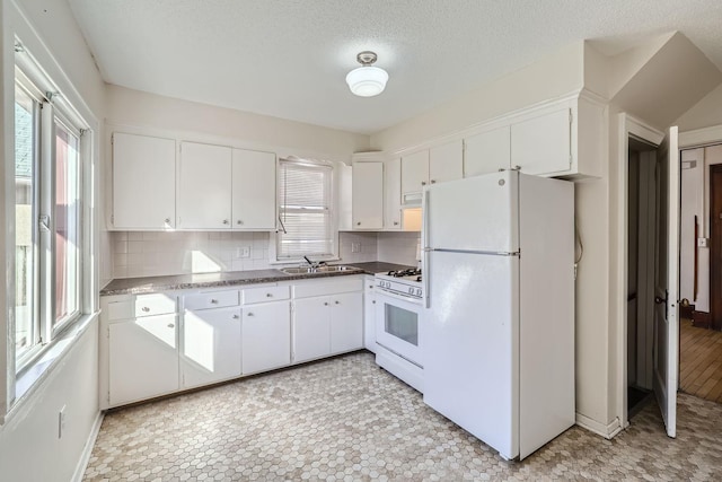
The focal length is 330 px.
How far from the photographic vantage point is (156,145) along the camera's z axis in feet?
9.47

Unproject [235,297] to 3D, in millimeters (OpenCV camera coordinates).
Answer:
(-1114, 500, 2938)

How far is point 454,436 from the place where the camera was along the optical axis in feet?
7.31

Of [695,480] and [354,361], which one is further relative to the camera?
[354,361]

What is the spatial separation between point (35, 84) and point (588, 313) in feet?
11.1

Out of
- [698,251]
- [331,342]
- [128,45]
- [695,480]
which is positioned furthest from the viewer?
[698,251]

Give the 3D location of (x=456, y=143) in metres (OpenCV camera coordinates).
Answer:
(0.86, -0.87, 2.99)

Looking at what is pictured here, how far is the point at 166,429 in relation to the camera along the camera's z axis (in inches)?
90.9

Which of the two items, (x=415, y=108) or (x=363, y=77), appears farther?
(x=415, y=108)

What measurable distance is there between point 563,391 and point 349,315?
6.56 ft

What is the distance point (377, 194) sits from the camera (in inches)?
154

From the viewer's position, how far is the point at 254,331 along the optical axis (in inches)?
119

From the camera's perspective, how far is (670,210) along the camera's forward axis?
2.21 m

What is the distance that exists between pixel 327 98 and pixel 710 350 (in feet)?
16.2

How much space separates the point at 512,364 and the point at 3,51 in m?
2.55

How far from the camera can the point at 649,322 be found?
291 cm

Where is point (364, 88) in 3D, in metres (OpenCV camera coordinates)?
(0.03, -1.06, 2.30)

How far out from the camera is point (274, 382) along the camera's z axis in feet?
9.84

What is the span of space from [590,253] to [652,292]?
1117 millimetres

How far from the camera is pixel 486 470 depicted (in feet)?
6.28

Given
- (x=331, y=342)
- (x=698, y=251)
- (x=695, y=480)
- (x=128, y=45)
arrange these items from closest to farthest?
(x=695, y=480), (x=128, y=45), (x=331, y=342), (x=698, y=251)

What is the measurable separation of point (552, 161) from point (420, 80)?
118cm

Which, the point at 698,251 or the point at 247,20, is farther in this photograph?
the point at 698,251
